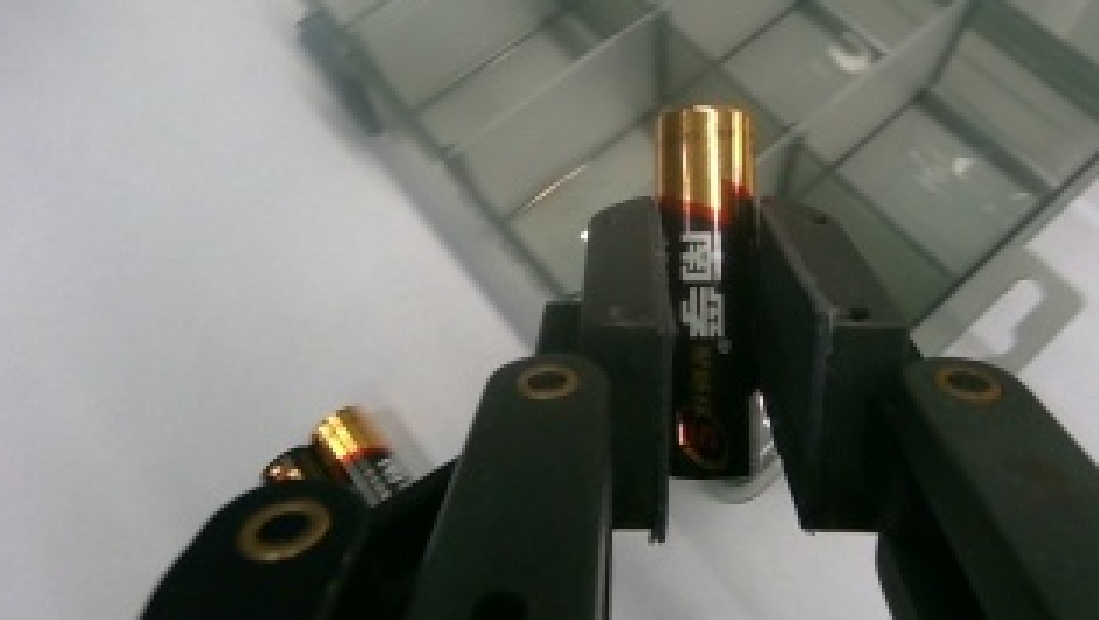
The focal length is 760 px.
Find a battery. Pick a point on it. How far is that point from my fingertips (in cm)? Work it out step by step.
Where the fingertips would meet: at (695, 274), depth ~ 11.2 cm
Battery: at (705, 155), depth ~ 10.4 cm
Ahead = object depth - fingertip depth = 10.4 - 11.2 = -0.8 cm
Right of the fingertips ~ 0.1 cm
Down from the fingertips ~ -1.7 cm
Total distance = sqrt(ahead**2 + right**2 + down**2) = sqrt((-0.8)**2 + 0.1**2 + (-1.7)**2) = 1.9 cm
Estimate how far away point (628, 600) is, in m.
0.175
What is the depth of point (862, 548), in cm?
17.6
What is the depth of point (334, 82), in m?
0.209
